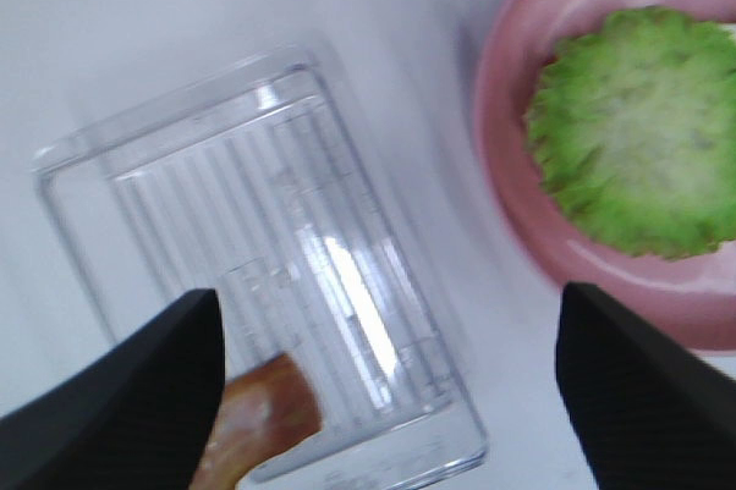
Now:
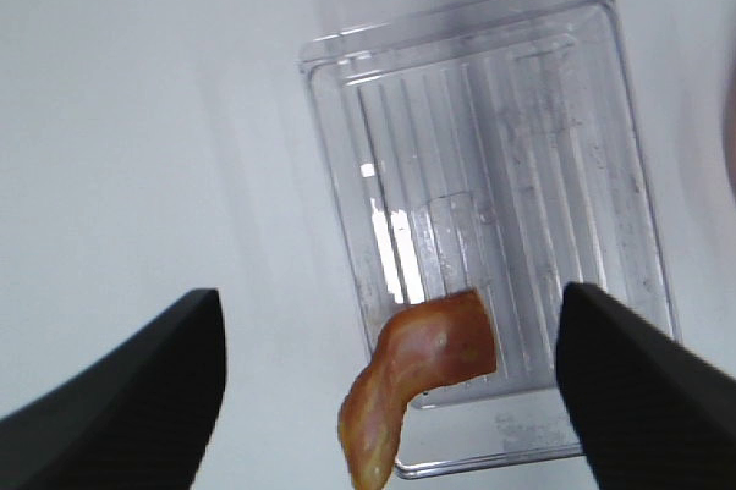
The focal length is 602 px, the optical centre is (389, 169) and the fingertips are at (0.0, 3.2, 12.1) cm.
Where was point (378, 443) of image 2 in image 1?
out of view
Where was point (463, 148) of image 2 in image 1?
[245, 218]
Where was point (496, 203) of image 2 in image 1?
[289, 265]
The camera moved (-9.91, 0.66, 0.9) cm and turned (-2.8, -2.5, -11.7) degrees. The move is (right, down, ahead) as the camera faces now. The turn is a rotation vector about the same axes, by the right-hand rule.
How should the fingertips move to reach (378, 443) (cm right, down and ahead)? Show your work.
Match in image 1: out of view, so can't triangulate
Depth by eye ≈ 24.5 cm
Right of the camera ≈ -0.4 cm
Down from the camera ≈ 11.0 cm
From the fingertips = (right, down, depth) - fingertips = (-0.4, 11.0, 24.5) - (0.0, 3.2, 12.1) = (-0.4, 7.8, 12.4) cm
Is that point where the fingertips would close? no
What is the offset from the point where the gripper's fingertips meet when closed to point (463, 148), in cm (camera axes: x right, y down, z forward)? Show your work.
Match in image 1: (245, 218)
Lens distortion: small
Corrected for the turn = (245, 218) rotated by (2.8, 2.5, 11.7) degrees = (269, 161)
Disparity in x = 269 - 463 = -194 px
Pixels from centre = 269 - 389 = -120 px
Depth = (focal length * move right - pixels from centre * move ahead) / disparity = (602 * (-9.91) - (-120) * 0.9) / (-194) = (-5965.82 - (-108)) / (-194) = -5857.82 / (-194) = 30.2 cm
Right of the camera = (x - centre x) * depth / focal length = (463 - 389) * 30.2 / 602 = 3.7 cm
Down from the camera = (y - centre y) * depth / focal length = (148 - 169) * 30.2 / 602 = -1.1 cm
From the fingertips = (right, down, depth) - fingertips = (3.7, -1.1, 30.2) - (0.0, 3.2, 12.1) = (3.7, -4.3, 18.1) cm
Is that point where the fingertips would close? no
